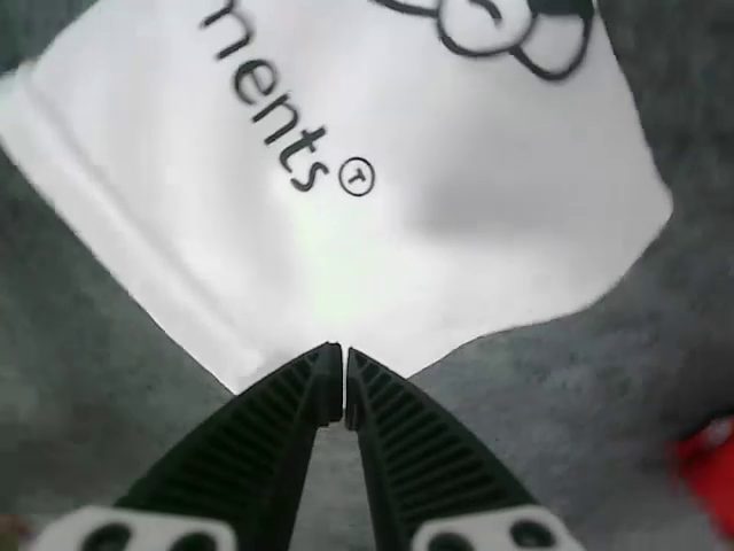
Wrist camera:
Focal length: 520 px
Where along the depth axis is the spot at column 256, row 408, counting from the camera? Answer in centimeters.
Estimated at 10.5 centimeters.
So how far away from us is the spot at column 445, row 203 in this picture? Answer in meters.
Roughly 0.187 meters from the viewpoint.
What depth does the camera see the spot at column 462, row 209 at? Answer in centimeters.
The depth is 18.7 centimeters.
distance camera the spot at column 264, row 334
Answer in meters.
Roughly 0.210 meters from the viewpoint.
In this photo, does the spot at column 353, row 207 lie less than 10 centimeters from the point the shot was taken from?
no
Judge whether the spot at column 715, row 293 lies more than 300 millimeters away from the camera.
no
